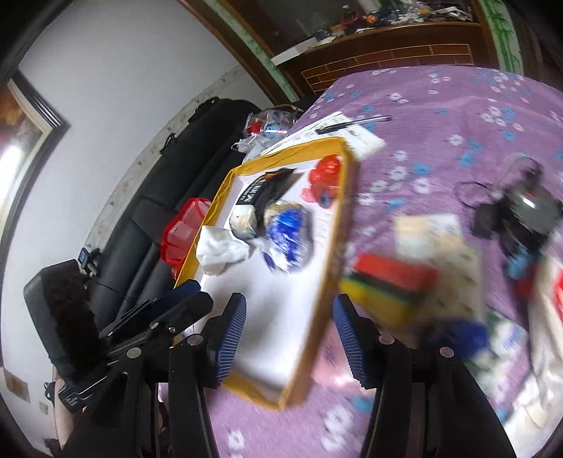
Q1. Of the spot at pixel (450, 135) and the spot at pixel (181, 70), which lies nearer to the camera?
A1. The spot at pixel (450, 135)

Q2. hey which is further back, the spot at pixel (320, 187) or the spot at pixel (187, 363)
A2. The spot at pixel (320, 187)

Q3. 11 cm — is the spot at pixel (317, 184) closer than that to the camera?
A3. No

